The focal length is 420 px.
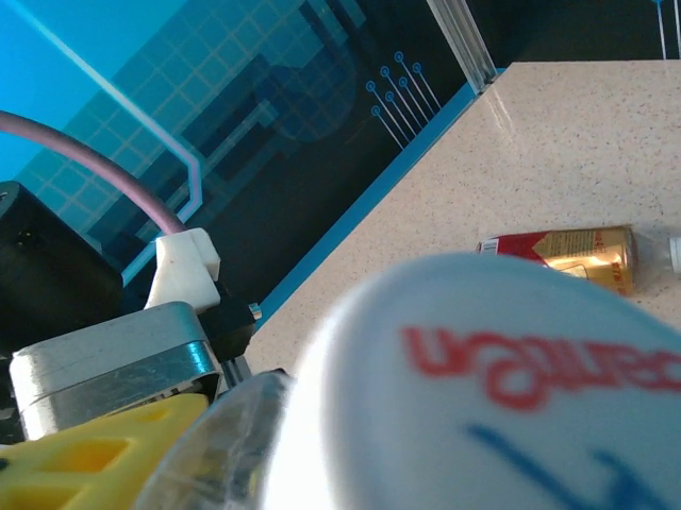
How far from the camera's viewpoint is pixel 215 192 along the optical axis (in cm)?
67.8

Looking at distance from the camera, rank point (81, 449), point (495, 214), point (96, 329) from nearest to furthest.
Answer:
point (81, 449), point (96, 329), point (495, 214)

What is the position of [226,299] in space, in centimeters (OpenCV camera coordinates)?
(-3.4, 1.2, 12.0)

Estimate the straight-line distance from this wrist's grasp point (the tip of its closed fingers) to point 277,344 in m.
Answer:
0.590

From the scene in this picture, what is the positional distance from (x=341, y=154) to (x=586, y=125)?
1.259ft

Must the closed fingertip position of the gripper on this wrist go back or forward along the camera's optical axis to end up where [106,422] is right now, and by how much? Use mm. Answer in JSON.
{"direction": "back", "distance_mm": 18}

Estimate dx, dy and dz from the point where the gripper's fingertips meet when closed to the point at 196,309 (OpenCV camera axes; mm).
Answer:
(-42, -21, 23)

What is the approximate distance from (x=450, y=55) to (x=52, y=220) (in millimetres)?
774

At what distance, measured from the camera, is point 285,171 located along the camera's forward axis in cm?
71.5

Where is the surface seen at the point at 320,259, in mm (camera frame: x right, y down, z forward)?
(-38, 1, 747)

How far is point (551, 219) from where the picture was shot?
491 millimetres

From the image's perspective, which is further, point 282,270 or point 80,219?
point 282,270

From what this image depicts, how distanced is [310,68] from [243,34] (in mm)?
114

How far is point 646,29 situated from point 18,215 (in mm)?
685

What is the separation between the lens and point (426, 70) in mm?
759

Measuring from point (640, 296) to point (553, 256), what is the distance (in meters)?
0.086

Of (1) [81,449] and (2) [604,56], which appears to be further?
(2) [604,56]

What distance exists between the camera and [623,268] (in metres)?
0.351

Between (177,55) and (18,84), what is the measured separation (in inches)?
7.81

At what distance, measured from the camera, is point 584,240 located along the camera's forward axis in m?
0.376

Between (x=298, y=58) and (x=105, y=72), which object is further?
(x=298, y=58)

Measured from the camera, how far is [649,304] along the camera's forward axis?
0.371 metres

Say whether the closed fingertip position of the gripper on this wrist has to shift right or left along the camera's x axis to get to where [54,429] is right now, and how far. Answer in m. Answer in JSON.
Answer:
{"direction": "left", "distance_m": 0.062}

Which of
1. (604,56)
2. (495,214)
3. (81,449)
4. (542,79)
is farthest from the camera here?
(542,79)

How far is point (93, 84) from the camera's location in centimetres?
55.5

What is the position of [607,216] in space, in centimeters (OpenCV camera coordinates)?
(28.9, -4.7, 45.0)

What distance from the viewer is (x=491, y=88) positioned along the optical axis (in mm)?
733
